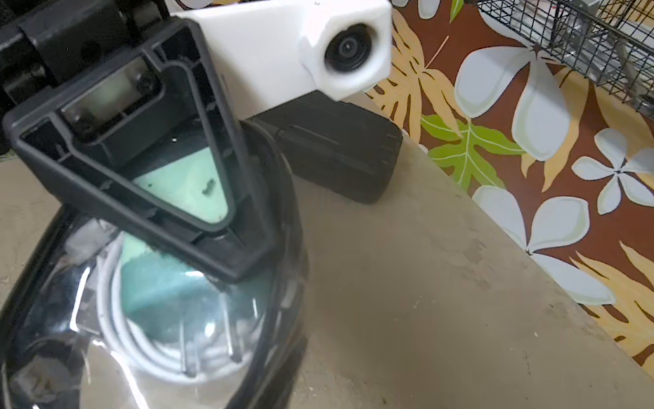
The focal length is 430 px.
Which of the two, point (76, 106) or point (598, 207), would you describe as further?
point (598, 207)

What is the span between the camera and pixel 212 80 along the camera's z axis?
122 millimetres

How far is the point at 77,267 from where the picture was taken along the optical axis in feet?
0.367

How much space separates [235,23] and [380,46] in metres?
0.058

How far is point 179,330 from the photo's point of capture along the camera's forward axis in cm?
10.1

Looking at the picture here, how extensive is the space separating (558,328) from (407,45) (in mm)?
475

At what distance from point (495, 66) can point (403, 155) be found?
0.182m

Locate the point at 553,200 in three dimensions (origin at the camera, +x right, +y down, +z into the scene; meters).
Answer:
(0.306, -0.003, 0.660)

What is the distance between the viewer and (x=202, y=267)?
0.099 m

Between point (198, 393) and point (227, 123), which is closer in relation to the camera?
point (198, 393)

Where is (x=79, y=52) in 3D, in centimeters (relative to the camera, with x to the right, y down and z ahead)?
(-7.6, -4.4, 12.2)

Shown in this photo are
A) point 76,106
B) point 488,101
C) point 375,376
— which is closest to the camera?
point 76,106

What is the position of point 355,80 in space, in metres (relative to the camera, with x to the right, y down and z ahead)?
(0.010, -0.047, 0.182)

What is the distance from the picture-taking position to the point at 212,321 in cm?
10.0

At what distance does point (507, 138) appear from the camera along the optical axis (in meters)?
0.692

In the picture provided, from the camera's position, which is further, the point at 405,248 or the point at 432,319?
the point at 405,248

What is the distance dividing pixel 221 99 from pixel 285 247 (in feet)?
0.149

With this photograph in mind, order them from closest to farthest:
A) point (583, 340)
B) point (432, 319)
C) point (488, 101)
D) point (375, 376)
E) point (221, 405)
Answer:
point (221, 405), point (375, 376), point (432, 319), point (583, 340), point (488, 101)

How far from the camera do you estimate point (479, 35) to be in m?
0.685

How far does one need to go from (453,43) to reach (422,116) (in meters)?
0.126

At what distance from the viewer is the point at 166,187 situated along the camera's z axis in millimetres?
121

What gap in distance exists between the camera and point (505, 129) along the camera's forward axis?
2.264 feet

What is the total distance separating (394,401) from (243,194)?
1.430 feet
